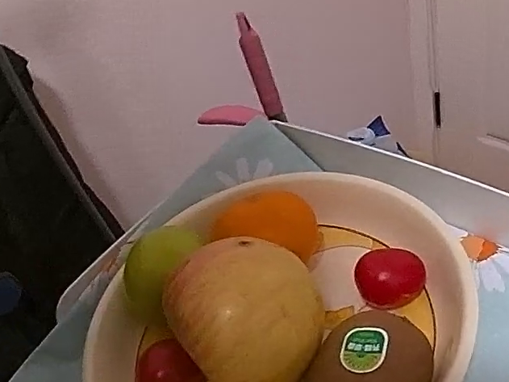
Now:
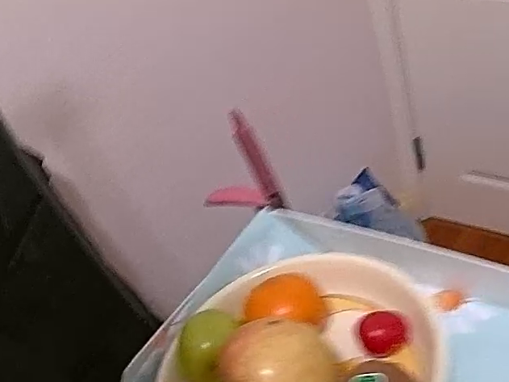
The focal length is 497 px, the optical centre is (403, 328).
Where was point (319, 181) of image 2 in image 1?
[329, 120]
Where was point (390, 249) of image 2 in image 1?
[412, 174]
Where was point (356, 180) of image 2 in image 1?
[369, 125]
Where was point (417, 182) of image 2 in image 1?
[432, 137]
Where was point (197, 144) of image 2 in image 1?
[200, 66]
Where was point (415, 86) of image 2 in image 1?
[441, 38]
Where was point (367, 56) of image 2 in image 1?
[395, 0]
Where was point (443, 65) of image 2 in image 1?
[474, 19]
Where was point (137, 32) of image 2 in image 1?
out of view
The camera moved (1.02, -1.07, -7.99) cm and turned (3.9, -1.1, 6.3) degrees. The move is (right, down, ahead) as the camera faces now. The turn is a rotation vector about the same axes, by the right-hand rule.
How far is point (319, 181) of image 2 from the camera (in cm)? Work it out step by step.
Match in image 1: (329, 120)
Lens distortion: too large to triangulate
Depth by eye: about 114.6 cm
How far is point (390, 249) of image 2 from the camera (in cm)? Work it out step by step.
Match in image 1: (412, 174)
Lens distortion: too large to triangulate
Depth by eye: about 36.4 cm
